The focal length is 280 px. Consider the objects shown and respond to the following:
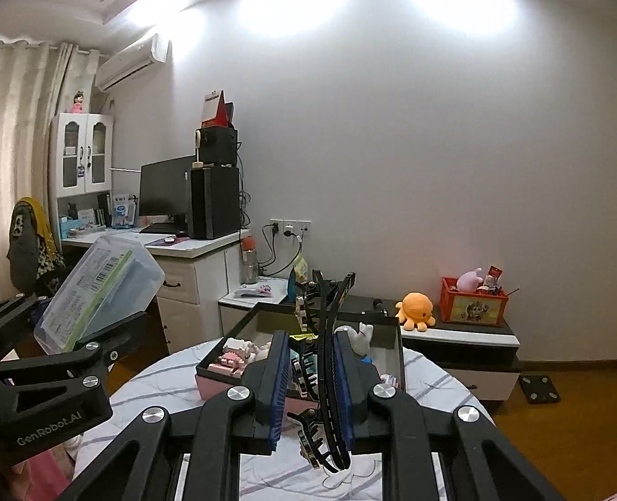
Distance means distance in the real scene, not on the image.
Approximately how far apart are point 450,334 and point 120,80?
116.52 inches

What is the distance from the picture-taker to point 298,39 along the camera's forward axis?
4.287ft

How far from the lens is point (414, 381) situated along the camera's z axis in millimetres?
381

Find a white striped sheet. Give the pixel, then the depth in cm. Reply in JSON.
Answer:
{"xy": [431, 385], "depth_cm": 36.6}

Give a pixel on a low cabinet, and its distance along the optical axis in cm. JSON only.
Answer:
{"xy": [460, 345], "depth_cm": 102.0}

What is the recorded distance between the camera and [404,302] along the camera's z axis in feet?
3.873

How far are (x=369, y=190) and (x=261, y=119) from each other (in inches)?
29.02

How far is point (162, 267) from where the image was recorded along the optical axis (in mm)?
1203

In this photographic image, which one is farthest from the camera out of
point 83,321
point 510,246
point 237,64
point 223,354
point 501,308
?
point 237,64

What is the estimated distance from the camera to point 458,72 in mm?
1105

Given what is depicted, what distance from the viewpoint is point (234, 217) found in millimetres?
1503

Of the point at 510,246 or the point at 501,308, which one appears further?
the point at 510,246

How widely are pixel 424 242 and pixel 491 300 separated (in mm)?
454

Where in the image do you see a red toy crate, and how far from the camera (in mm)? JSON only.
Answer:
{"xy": [474, 306], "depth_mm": 1128}

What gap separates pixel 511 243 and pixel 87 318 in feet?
5.308

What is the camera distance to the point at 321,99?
4.448ft

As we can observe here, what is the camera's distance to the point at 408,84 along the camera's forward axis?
1.206 m

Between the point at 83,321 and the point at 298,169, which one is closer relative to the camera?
the point at 83,321

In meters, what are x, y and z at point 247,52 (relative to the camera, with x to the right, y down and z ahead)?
(-0.373, -1.243, 1.407)

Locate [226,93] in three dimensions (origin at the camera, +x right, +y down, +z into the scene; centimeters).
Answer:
(-50.3, -98.7, 150.2)

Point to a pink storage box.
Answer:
(218, 383)
